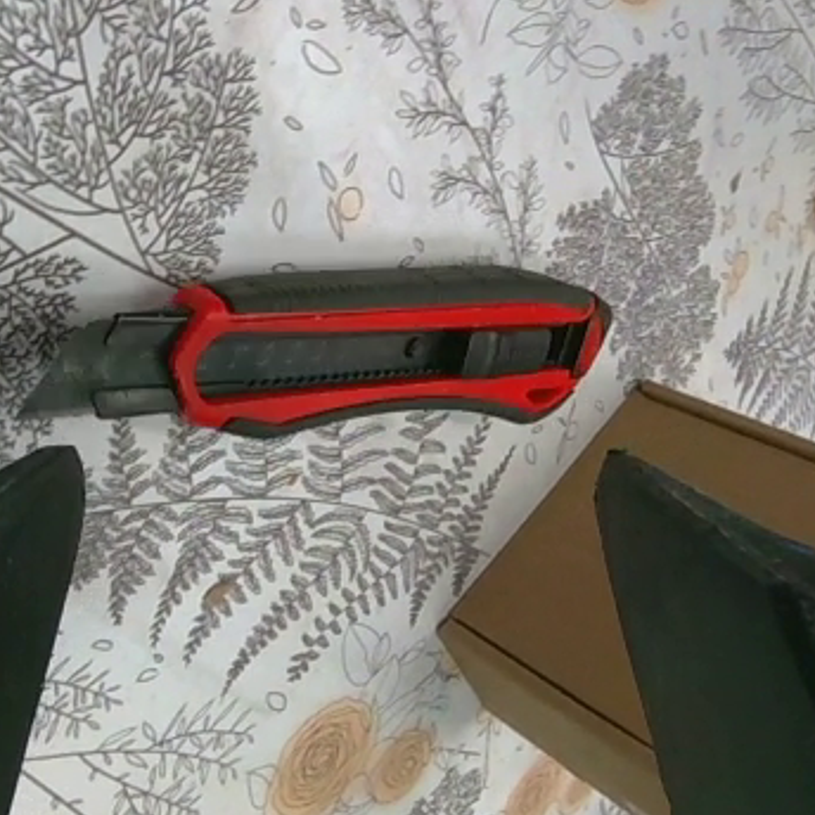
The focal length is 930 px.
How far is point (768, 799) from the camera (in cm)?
8.9
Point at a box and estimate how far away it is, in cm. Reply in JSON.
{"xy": [534, 636], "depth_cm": 26.8}
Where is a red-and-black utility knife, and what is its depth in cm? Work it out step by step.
Position in the image: (259, 356)
Opposite edges: (313, 274), (319, 423)
Apparent size = sqrt((319 - 313)^2 + (423 - 274)^2) = 149 px
Physical size: about 3.1 cm
Depth = focal length * physical size / apparent size = 930 * 3.1 / 149 = 19.3 cm
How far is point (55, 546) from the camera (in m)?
0.136
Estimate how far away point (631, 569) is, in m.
0.133
